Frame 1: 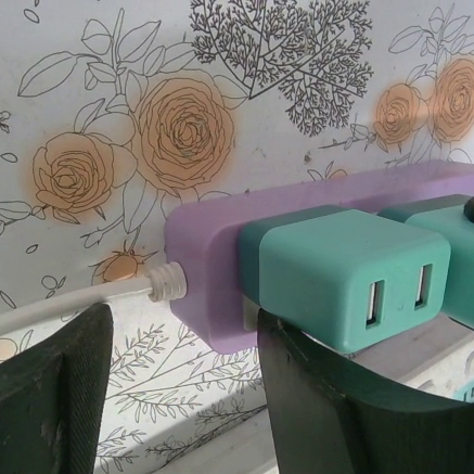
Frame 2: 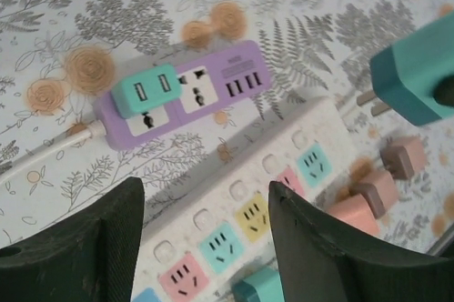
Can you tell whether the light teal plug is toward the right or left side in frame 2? left
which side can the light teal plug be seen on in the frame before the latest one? right
